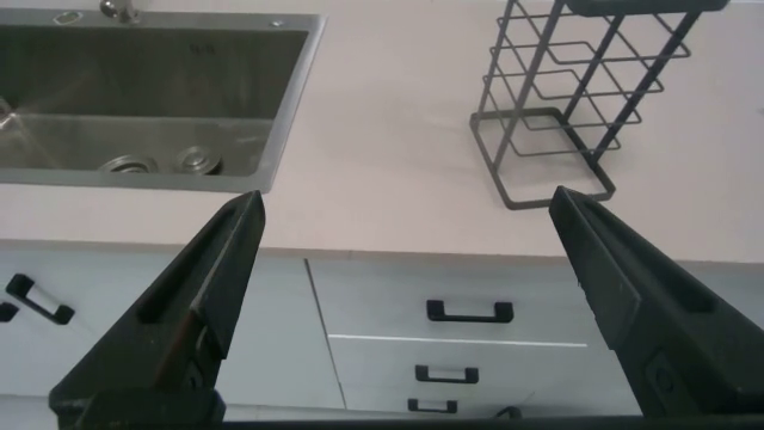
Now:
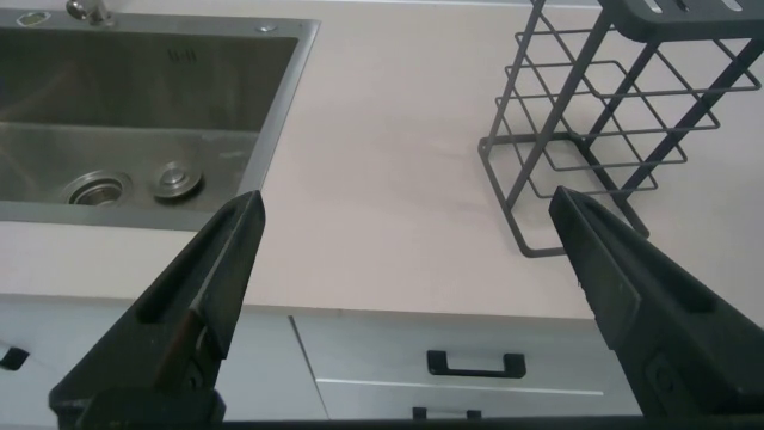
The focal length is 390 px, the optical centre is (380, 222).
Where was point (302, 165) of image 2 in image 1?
[315, 137]
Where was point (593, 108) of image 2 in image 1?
[570, 84]
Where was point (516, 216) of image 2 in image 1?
[501, 177]
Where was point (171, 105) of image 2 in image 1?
[190, 96]
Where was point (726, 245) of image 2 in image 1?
[681, 196]
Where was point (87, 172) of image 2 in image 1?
[116, 157]
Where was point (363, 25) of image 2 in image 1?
[365, 20]
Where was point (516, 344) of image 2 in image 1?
[504, 289]
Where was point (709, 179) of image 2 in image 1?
[671, 145]
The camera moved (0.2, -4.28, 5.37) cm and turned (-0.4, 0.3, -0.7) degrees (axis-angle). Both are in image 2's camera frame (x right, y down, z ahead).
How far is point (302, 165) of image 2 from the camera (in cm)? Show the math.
Match in image 1: (315, 137)
Lens distortion: small
Without the rotation = (315, 137) rotated by (0.4, -0.3, 0.7) degrees = (314, 133)
Parallax in y = 133 - 165 = -32 px
Pixels from centre = 133 - 222 = -89 px
Depth = (focal length * move down - pixels from centre * move ahead) / parallax = (390 * (-4.28) - (-89) * 5.37) / (-32) = (-1669.2 - (-477.93)) / (-32) = -1191.27 / (-32) = 37.2 cm
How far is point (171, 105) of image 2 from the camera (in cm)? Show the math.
Match in image 1: (190, 96)
Lens distortion: small
Without the rotation = (190, 96) rotated by (0.4, -0.3, 0.7) degrees = (189, 90)
Parallax in x = 189 - 171 = 18 px
Pixels from centre = 189 - 380 = -191 px
Depth = (focal length * move right - pixels from centre * move ahead) / parallax = (390 * 0.2 - (-191) * 5.37) / 18 = (78 - (-1025.67)) / 18 = 1103.67 / 18 = 61.3 cm
